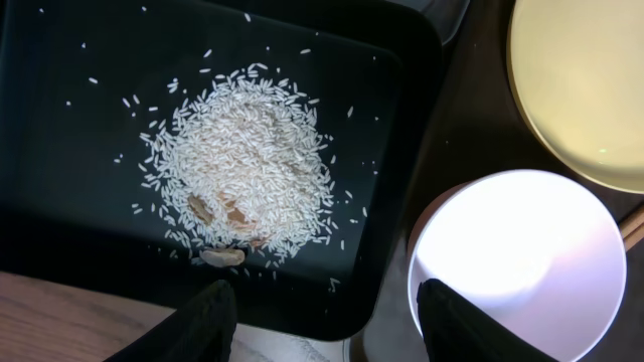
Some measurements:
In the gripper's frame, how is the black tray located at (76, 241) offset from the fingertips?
left: 6.4 inches, down: 2.3 inches and forward: 4.0 inches
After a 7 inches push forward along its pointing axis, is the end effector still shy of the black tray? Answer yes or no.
no
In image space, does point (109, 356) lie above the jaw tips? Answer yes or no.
no
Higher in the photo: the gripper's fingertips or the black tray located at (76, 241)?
the black tray located at (76, 241)
